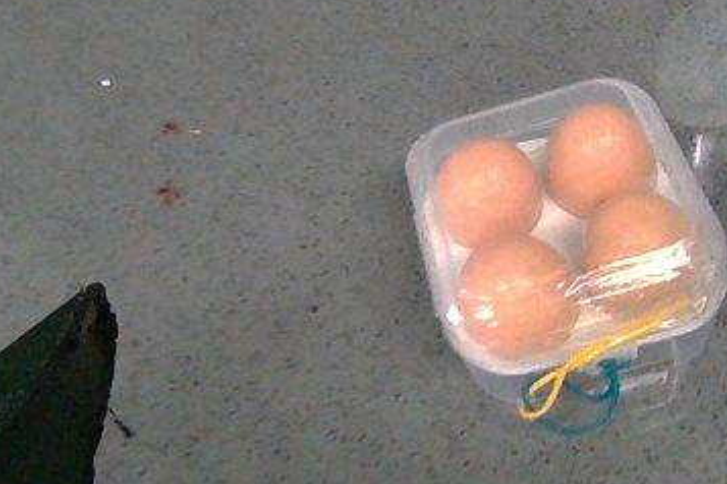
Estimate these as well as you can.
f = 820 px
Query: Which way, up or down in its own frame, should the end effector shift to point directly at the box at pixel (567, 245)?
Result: Shift down.
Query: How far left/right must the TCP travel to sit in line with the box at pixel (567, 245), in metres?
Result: That's 0.061 metres right.
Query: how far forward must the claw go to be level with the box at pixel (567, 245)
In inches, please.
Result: About 5.9 inches.
